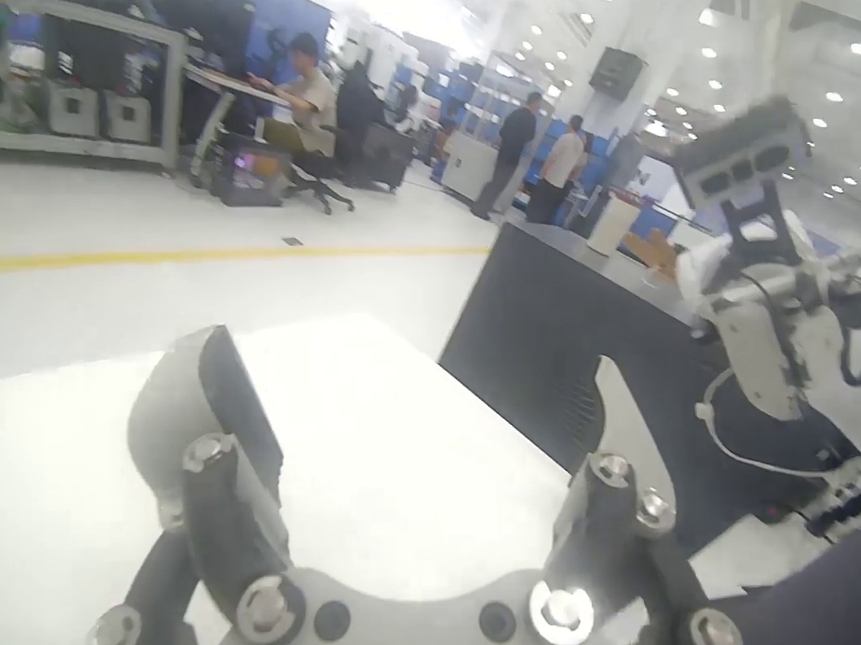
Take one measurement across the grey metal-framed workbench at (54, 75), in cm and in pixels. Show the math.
Real size ≈ 82.6 cm
Edge pixels: (50, 151), (59, 0)
Size in pixels = sqrt((59 - 50)^2 + (151 - 0)^2) = 151 px
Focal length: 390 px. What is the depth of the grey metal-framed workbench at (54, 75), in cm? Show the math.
Distance from the camera = focal length * real size / size in pixels = 390 * 82.6 / 151 = 213.3 cm
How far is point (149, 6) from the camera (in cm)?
229.2
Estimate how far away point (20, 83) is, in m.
2.050
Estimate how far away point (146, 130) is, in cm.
256.4
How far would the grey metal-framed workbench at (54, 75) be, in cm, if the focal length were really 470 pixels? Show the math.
Distance from the camera = focal length * real size / size in pixels = 470 * 82.6 / 151 = 257.1 cm
